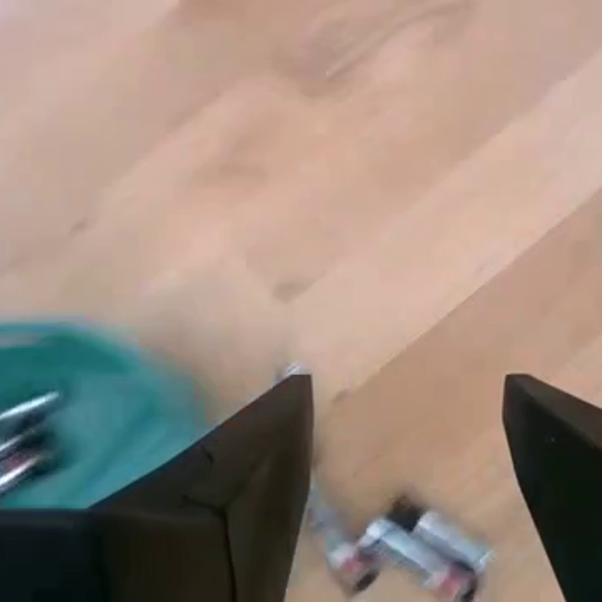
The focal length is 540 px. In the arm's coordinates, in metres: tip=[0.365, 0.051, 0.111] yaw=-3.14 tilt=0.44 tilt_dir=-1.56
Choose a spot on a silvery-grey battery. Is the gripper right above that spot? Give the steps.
Silvery-grey battery: pixel (417, 519)
Spot straight below the gripper: (383, 377)
Offset right in the image ~ 0.012 m
Offset up in the image ~ -0.055 m
Image right, in the arm's axes = (cos(yaw), sin(yaw)) = (cos(-3.14), sin(-3.14)) = (-1.000, -0.002)
Image up, in the arm's axes = (-sin(yaw), cos(yaw)) = (0.002, -1.000)
Move = offset right * image right + offset up * image up = 0.012 * (-1.000, -0.002) + (-0.055) * (0.002, -1.000) = (-0.012, 0.055) m
Target = tip + move = (0.365, 0.051) + (-0.012, 0.055) = (0.353, 0.106) m
Length of the move = sqrt((-0.012)**2 + 0.055**2) = 0.056 m
Lined up (within 0.02 m)? 0.056 >= 0.02, so no
